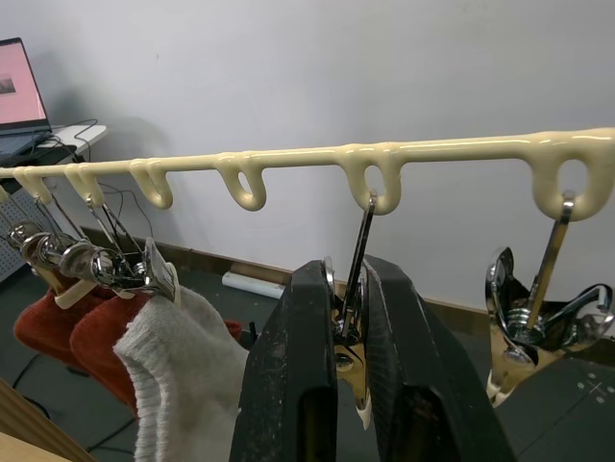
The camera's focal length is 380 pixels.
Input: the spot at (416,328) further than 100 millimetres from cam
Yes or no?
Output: no
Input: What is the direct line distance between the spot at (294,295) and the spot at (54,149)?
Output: approximately 1088 millimetres
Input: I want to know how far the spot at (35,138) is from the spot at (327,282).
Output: approximately 1111 millimetres
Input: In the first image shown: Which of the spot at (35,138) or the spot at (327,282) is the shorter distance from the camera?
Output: the spot at (327,282)
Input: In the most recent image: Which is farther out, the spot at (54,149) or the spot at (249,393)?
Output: the spot at (54,149)
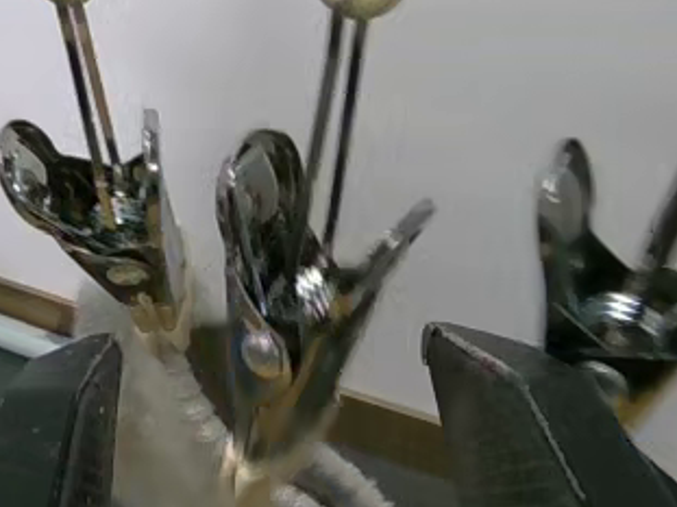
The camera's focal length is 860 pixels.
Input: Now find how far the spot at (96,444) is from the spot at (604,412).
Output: approximately 47 millimetres
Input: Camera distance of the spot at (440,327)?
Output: approximately 107 millimetres
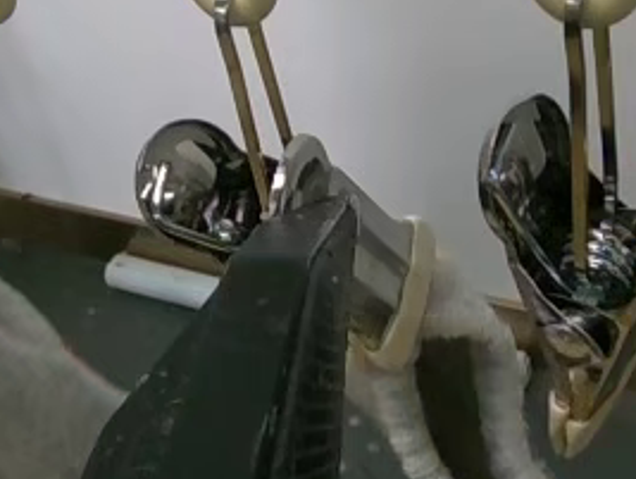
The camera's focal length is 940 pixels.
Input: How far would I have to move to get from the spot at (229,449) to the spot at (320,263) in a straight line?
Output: approximately 23 millimetres
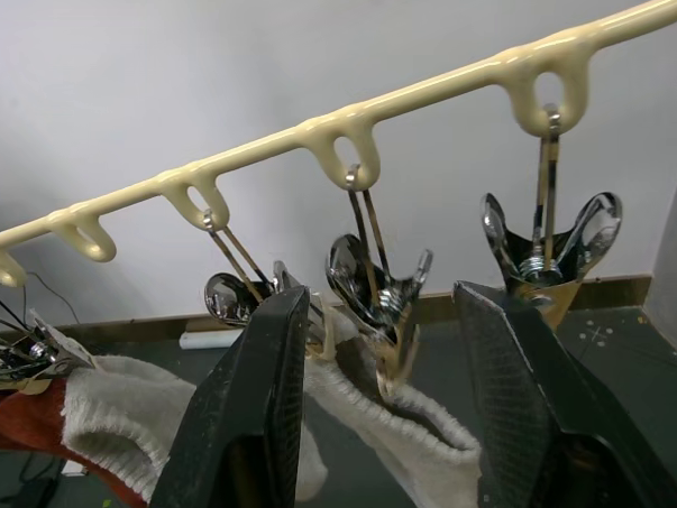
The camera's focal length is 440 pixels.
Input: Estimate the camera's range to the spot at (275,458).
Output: approximately 65 millimetres
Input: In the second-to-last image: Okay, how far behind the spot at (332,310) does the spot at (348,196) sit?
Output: approximately 20 millimetres
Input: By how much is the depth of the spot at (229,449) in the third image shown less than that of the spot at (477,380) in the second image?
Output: 25 millimetres
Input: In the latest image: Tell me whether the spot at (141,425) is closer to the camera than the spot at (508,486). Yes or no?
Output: no
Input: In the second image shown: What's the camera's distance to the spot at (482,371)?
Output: approximately 90 millimetres
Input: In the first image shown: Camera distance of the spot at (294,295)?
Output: approximately 79 millimetres
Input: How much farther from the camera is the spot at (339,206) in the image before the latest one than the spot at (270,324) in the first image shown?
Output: 24 millimetres
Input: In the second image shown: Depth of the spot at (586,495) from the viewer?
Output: approximately 71 millimetres
